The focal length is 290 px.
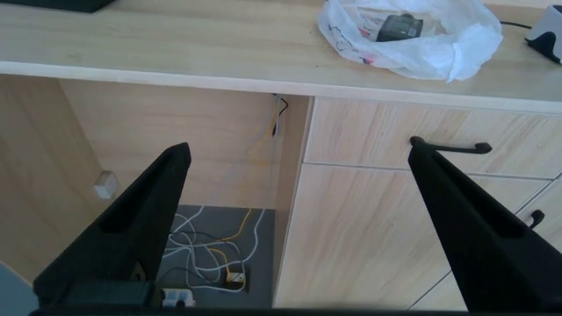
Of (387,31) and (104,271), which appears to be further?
(387,31)

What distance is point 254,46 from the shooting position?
0.472 m

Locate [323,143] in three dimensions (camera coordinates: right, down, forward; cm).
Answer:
(6.5, -3.2, 47.0)

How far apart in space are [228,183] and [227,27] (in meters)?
0.805

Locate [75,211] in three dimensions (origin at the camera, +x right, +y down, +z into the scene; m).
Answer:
(-0.756, 0.176, 1.057)

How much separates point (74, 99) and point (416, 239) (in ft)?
3.617

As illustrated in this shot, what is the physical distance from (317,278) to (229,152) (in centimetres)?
56.0

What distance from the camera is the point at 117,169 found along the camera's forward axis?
118.6 centimetres

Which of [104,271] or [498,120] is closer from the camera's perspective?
[104,271]

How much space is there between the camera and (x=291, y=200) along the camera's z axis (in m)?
0.597

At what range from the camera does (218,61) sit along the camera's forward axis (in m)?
0.425

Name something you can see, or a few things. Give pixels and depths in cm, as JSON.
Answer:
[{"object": "counter", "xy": [176, 44], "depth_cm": 45.6}, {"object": "shopping bag", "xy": [440, 48], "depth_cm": 36.4}]

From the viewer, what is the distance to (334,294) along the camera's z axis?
2.922 feet

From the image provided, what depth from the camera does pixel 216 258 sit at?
1.190m

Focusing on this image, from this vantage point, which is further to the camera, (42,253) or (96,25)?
(42,253)

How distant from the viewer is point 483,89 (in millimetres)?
428

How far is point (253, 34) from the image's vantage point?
0.505 m

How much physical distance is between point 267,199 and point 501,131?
0.980 meters
